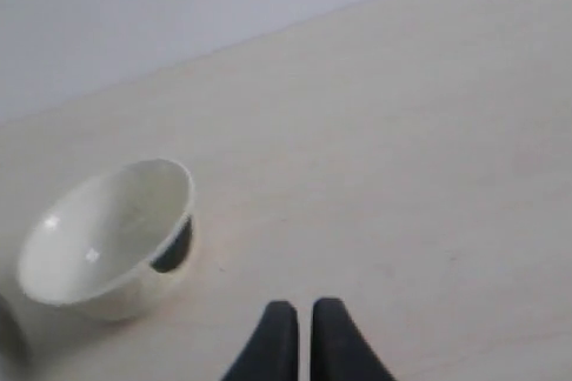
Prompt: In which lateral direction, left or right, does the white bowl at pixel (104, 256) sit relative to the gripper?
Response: Left.

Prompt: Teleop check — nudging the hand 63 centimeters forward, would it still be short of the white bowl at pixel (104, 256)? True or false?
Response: False.

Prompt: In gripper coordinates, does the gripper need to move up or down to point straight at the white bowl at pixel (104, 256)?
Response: Down.

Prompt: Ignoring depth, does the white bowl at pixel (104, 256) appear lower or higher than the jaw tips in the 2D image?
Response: Higher.

